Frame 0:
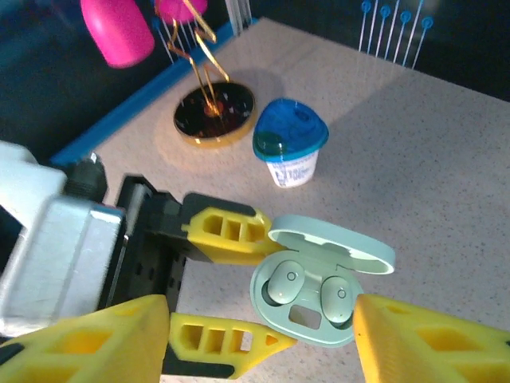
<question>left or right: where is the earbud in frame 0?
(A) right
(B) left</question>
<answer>(A)</answer>
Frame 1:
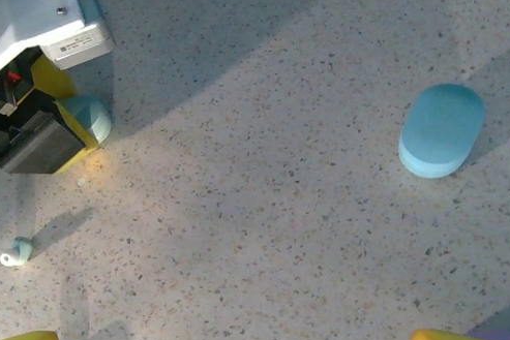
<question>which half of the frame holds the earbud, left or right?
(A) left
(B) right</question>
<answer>(A)</answer>
